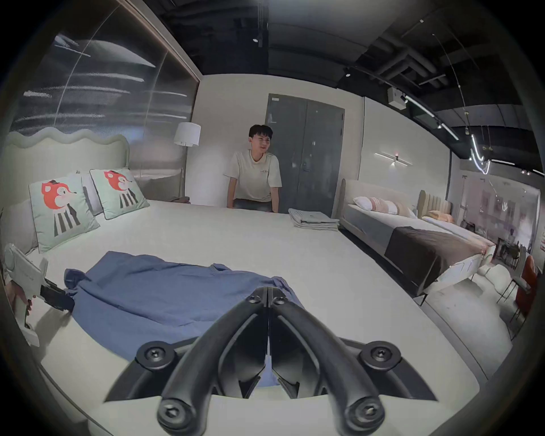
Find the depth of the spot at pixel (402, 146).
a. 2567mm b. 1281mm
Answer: a
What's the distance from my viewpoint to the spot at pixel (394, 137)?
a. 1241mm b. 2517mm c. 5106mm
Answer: b
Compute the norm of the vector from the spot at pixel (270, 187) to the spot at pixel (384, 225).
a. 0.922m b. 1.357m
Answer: b
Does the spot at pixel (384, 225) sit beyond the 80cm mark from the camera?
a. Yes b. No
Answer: a
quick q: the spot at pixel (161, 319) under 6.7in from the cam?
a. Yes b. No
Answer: b
